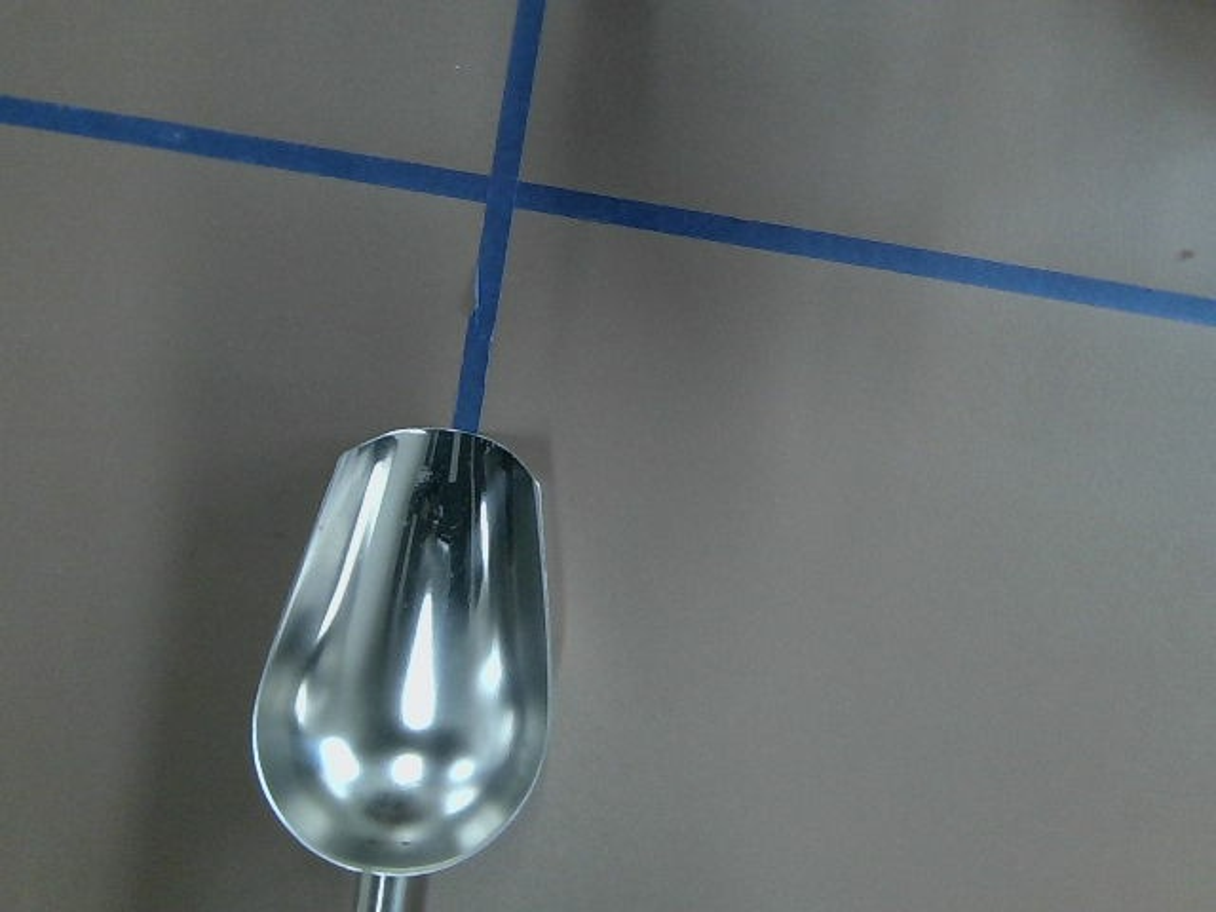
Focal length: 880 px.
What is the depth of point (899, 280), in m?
0.33
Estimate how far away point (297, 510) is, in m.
0.33
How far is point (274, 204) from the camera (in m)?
0.32
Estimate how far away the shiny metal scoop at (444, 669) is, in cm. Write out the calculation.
True span ≈ 9.5 cm
Edges: (265, 669), (548, 669)
Span in pixels = 548 - 265 = 283 px
Depth = focal length * true span / span in pixels = 880 * 9.5 / 283 = 29.5 cm
